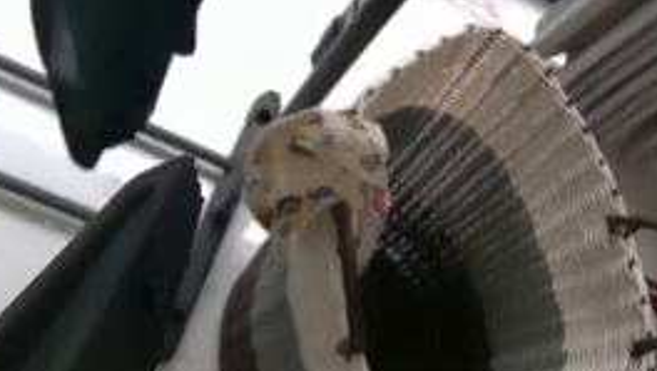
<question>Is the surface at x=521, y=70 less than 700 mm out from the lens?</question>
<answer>No.</answer>
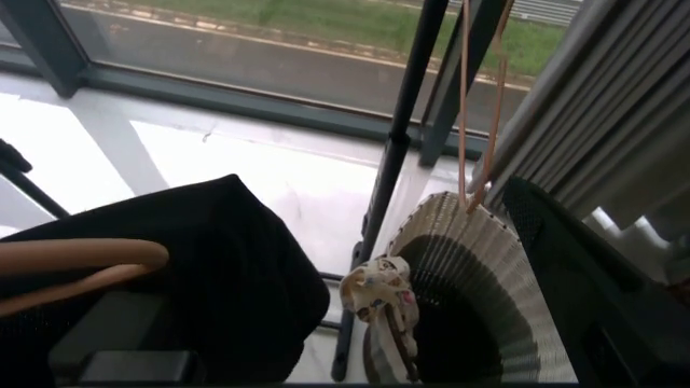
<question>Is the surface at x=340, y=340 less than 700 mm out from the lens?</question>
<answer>No.</answer>
